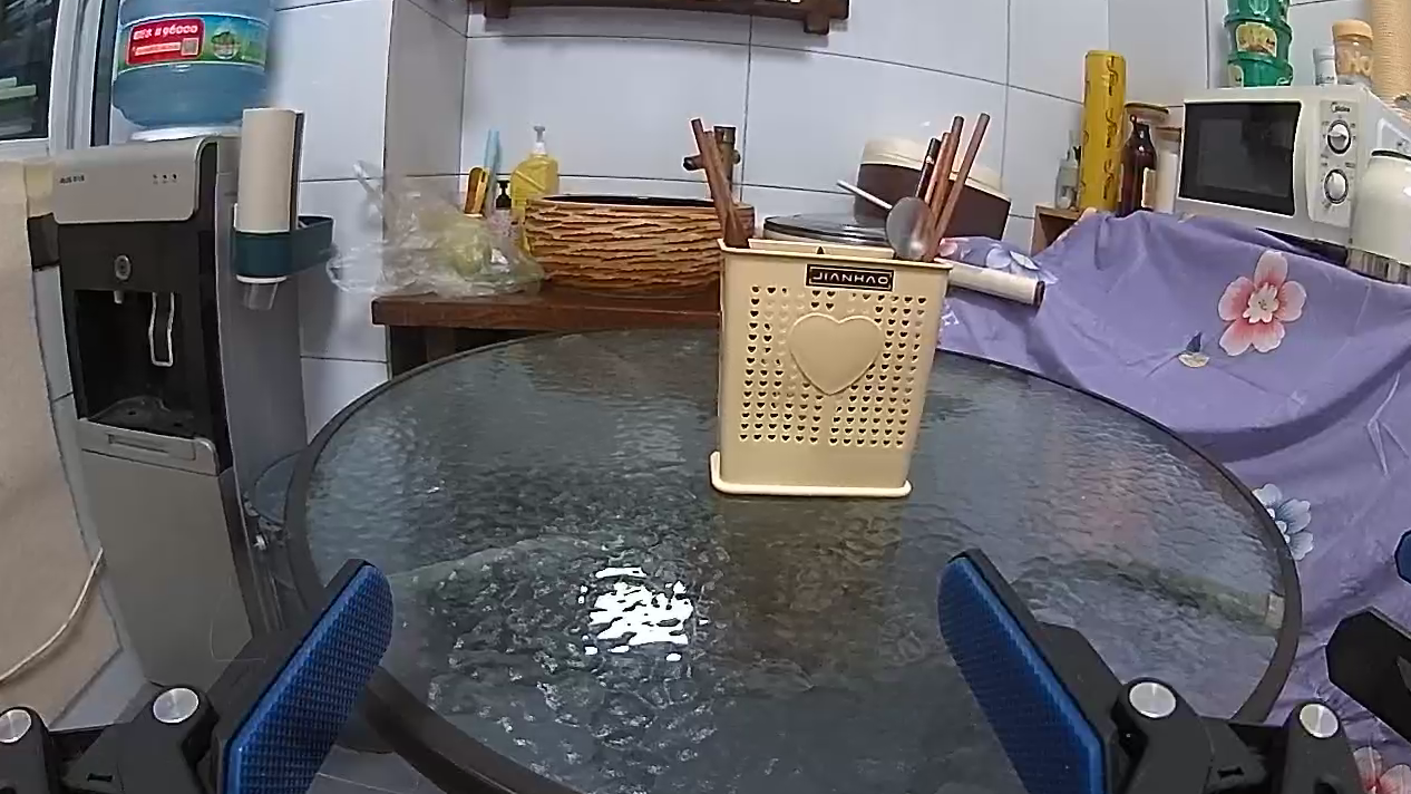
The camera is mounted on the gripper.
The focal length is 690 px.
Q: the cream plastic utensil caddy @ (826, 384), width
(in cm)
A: about 13.2cm
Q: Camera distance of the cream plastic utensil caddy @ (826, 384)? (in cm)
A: about 41.1cm
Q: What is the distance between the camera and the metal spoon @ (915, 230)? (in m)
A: about 0.422m
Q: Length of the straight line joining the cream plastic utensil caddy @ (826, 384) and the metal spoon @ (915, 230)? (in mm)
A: about 120mm
